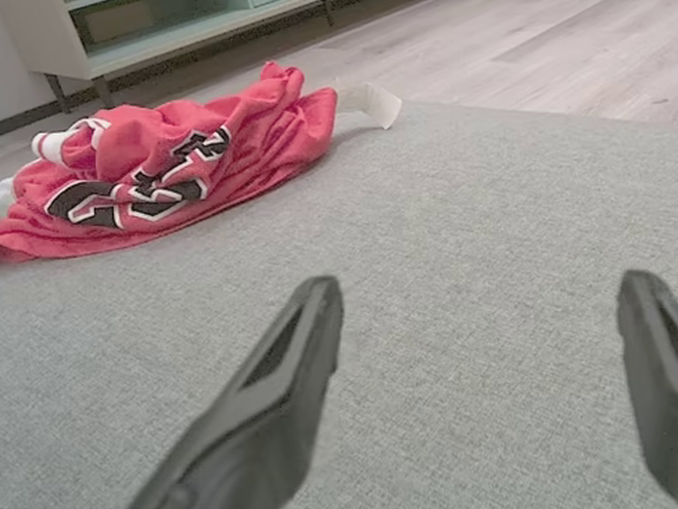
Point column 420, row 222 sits 35 cm from the camera.
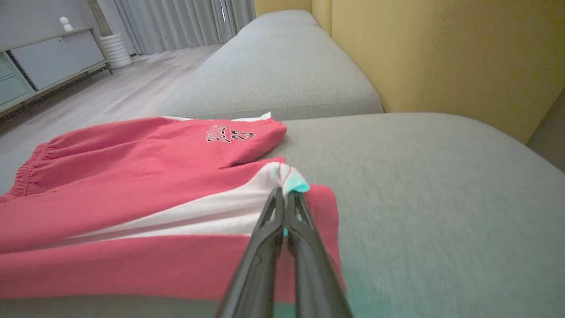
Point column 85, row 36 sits 210 cm from the camera.
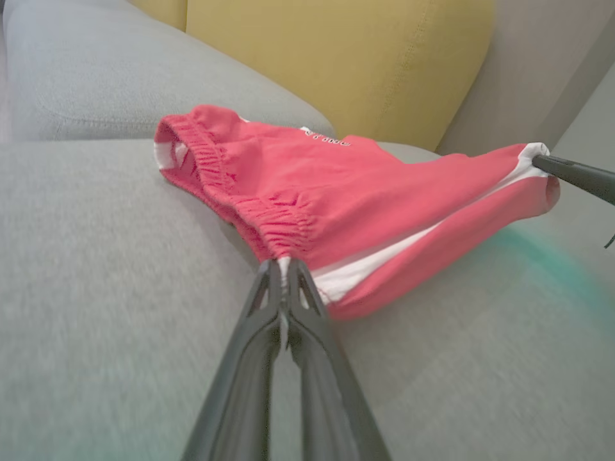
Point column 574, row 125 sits 92 cm from the camera.
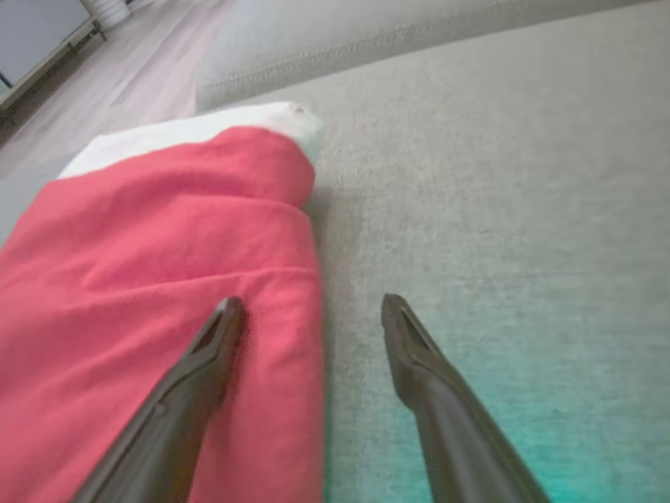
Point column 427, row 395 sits 7 cm from the camera.
